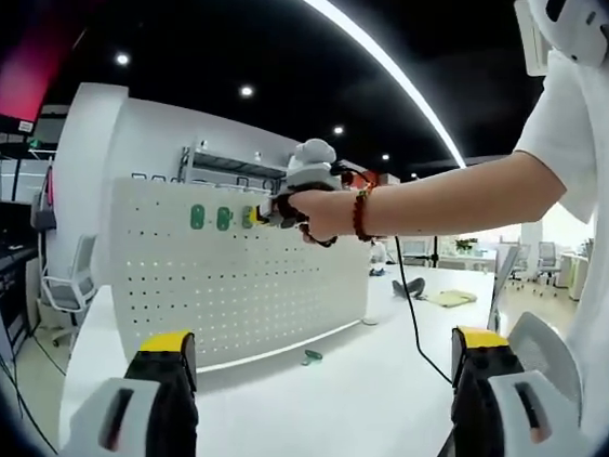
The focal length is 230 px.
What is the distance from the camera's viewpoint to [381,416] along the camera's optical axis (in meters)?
0.263

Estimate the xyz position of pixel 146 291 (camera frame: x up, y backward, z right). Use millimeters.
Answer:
(-109, -316, -275)

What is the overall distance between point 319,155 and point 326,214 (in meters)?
0.099

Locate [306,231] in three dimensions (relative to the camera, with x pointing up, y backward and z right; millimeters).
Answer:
(-4, -353, 3)

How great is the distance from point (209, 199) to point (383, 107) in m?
3.488

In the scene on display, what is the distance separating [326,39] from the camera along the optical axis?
5.840ft

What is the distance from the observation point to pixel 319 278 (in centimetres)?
58.9

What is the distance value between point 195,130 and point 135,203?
9.188 ft

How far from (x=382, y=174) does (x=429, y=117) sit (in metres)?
2.982

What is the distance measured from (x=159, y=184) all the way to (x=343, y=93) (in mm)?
3150

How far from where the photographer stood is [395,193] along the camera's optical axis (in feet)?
0.734

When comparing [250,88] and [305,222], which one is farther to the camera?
[250,88]

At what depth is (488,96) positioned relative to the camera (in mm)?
2036

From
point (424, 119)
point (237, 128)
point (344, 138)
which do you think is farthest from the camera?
point (344, 138)

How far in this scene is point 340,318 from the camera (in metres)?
0.650

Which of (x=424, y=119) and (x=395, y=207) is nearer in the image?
(x=395, y=207)

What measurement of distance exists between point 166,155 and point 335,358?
280.4 centimetres

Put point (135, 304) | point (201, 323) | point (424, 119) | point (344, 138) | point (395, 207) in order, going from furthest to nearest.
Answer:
point (344, 138) → point (424, 119) → point (201, 323) → point (135, 304) → point (395, 207)

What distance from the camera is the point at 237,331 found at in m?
0.434

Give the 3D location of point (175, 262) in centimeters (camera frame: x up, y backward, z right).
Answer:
(-6.0, -35.6, -22.8)

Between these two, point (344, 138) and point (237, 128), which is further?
point (344, 138)

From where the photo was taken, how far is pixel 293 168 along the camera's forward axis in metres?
0.335

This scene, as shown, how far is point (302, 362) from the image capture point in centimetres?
46.1
